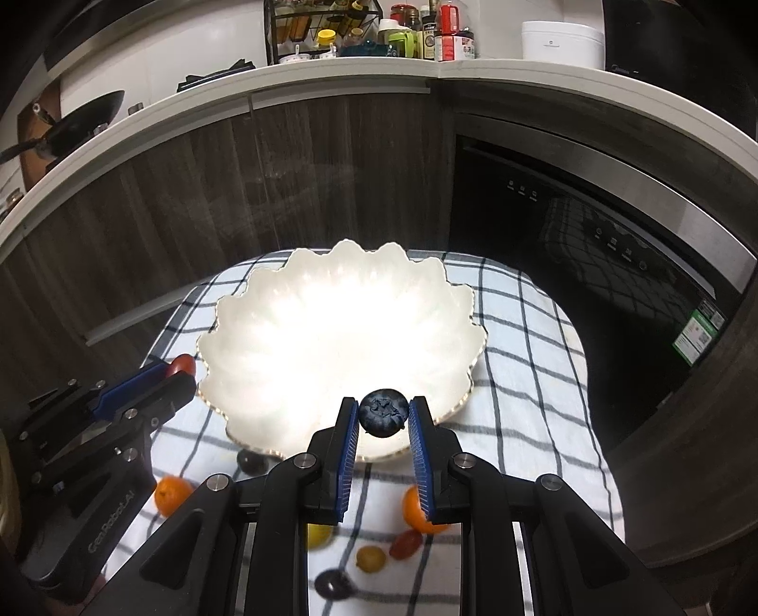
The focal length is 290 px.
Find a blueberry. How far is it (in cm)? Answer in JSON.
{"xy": [384, 412], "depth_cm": 11.4}
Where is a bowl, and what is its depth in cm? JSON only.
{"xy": [266, 332], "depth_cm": 33.3}
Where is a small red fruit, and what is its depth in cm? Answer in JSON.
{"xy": [405, 544], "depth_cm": 17.4}
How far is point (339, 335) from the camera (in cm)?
34.1
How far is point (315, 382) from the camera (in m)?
0.296
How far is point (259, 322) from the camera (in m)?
0.331
